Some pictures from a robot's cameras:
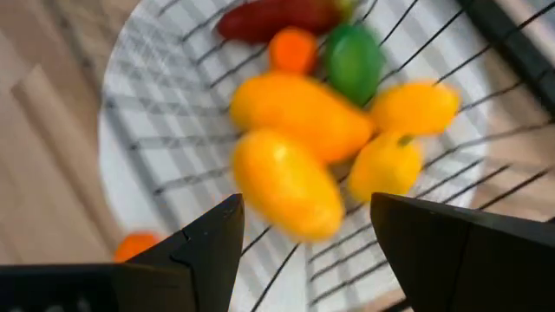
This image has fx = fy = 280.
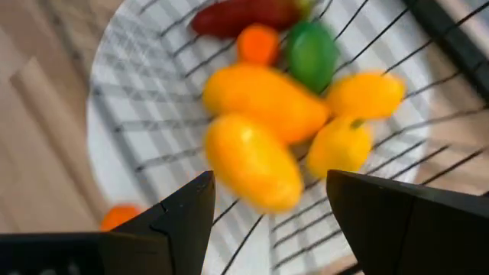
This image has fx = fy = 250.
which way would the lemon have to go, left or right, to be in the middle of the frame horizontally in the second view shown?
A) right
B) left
B
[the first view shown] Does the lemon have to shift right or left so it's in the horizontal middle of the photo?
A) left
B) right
A
